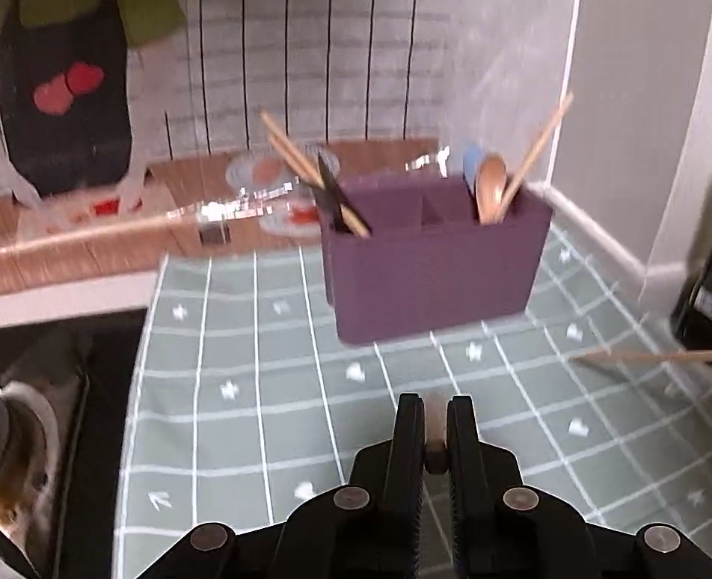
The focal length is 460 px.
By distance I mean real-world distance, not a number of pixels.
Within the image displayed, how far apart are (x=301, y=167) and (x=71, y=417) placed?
27.1 cm

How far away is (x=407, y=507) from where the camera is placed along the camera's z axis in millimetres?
76

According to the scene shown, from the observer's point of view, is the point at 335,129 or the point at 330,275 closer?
the point at 330,275

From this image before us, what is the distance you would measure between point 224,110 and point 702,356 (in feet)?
1.539

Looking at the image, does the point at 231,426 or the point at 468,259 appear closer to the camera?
the point at 231,426

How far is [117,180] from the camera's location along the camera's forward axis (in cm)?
43.0

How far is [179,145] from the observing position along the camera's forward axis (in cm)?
42.4

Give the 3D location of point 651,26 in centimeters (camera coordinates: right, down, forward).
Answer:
(25.2, -23.9, 29.9)

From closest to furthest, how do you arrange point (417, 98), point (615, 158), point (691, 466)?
point (691, 466) < point (615, 158) < point (417, 98)

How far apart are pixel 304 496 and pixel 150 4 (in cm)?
42.6

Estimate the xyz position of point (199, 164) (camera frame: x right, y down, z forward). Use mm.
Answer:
(-163, -124, 440)

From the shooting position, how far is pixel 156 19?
13.68 inches

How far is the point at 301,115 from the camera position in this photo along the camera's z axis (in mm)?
432

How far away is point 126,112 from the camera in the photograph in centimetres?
39.2

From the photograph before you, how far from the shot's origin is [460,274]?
36.1cm

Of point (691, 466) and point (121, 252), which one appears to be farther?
point (121, 252)

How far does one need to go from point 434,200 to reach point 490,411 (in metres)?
0.190

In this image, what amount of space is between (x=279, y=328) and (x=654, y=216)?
354 mm

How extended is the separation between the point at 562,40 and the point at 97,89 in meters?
0.490

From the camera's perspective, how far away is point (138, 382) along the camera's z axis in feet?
1.112

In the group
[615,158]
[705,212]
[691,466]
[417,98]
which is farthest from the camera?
[417,98]

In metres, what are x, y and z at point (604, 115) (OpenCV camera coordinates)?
(0.247, -0.180, 0.395)

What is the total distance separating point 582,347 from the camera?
36.7 cm
